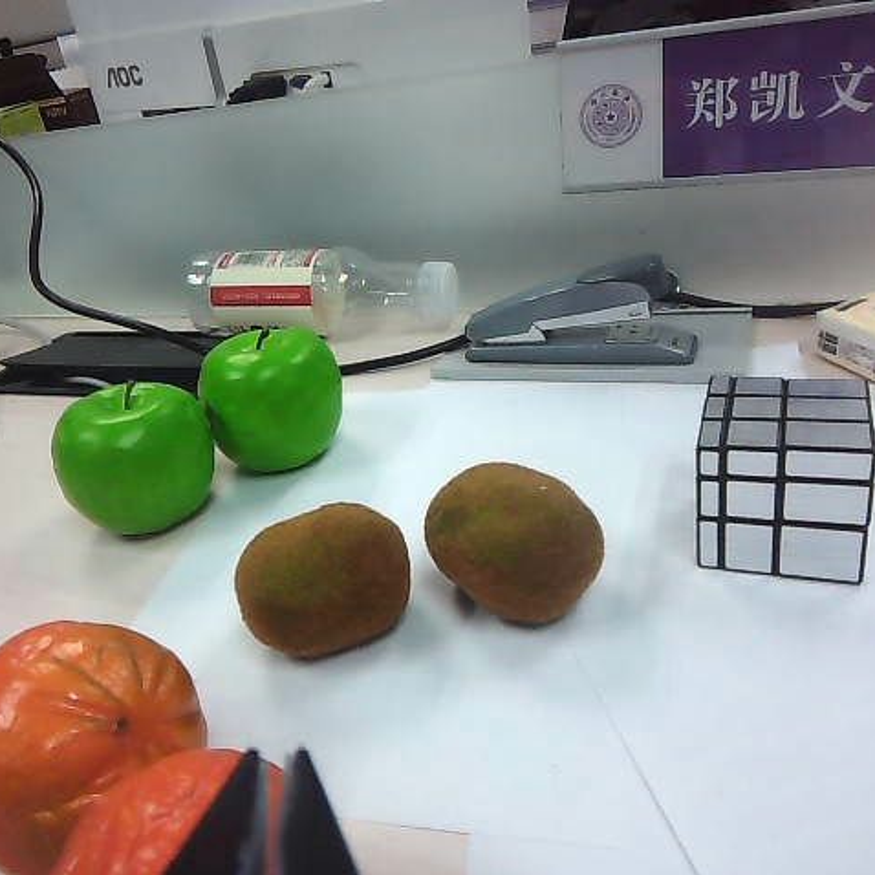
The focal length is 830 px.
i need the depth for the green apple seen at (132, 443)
40.1 centimetres

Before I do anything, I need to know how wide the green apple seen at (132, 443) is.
7.8 centimetres

